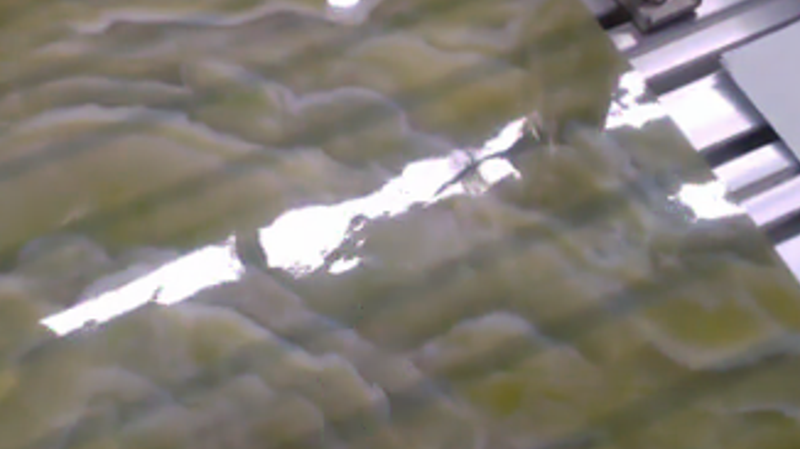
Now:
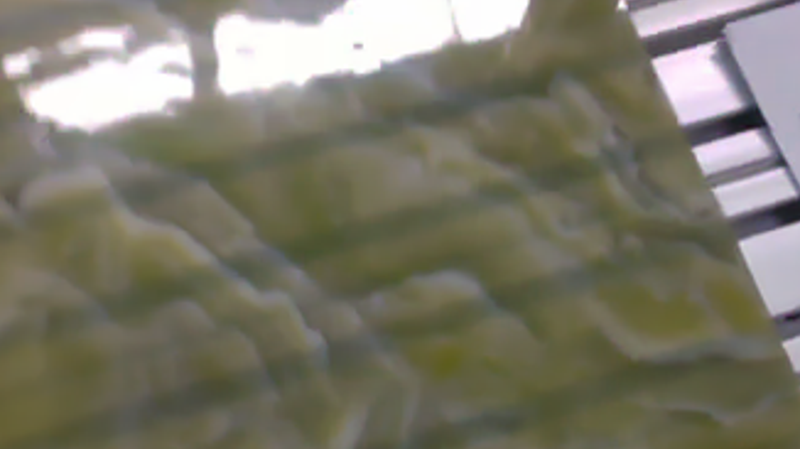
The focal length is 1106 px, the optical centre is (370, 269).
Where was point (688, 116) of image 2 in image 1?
[702, 141]
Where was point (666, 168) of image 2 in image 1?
[689, 189]
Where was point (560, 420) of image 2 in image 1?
[632, 437]
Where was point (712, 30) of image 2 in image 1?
[710, 63]
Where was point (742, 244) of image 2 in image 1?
[778, 248]
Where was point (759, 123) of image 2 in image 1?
[772, 138]
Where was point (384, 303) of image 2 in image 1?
[439, 350]
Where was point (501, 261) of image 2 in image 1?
[547, 296]
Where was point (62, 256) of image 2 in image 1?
[125, 350]
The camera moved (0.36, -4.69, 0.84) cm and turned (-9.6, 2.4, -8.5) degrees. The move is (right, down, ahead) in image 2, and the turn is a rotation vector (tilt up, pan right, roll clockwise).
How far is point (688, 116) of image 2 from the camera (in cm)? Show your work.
Same point in image 1: (702, 141)
Lens distortion: small
Without the rotation = (702, 141) rotated by (9.6, -2.4, 8.5) degrees = (691, 0)
Shift in y = 0 - 116 = -116 px
Pixels from centre = 0 - 269 = -269 px
Depth = (focal length * move down - pixels from centre * move ahead) / shift = (1106 * (-4.69) - (-269) * 0.84) / (-116) = (-5187.14 - (-225.96)) / (-116) = -4961.18 / (-116) = 42.8 cm
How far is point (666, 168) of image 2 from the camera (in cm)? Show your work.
Same point in image 1: (689, 189)
Lens distortion: small
Without the rotation = (689, 189) rotated by (9.6, -2.4, 8.5) degrees = (668, 47)
Shift in y = 47 - 168 = -121 px
Pixels from centre = 47 - 269 = -222 px
Depth = (focal length * move down - pixels from centre * move ahead) / shift = (1106 * (-4.69) - (-222) * 0.84) / (-121) = (-5187.14 - (-186.48)) / (-121) = -5000.66 / (-121) = 41.3 cm
